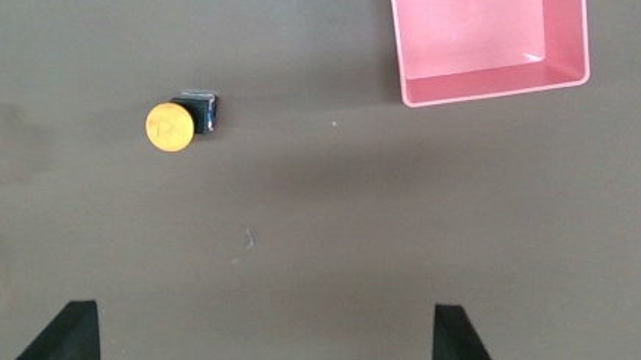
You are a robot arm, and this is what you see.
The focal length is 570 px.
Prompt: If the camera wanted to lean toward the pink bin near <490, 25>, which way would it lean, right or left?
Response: right

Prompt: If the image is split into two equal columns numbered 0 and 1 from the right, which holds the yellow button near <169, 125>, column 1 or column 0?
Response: column 1

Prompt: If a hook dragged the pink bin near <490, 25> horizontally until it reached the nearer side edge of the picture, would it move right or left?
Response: right

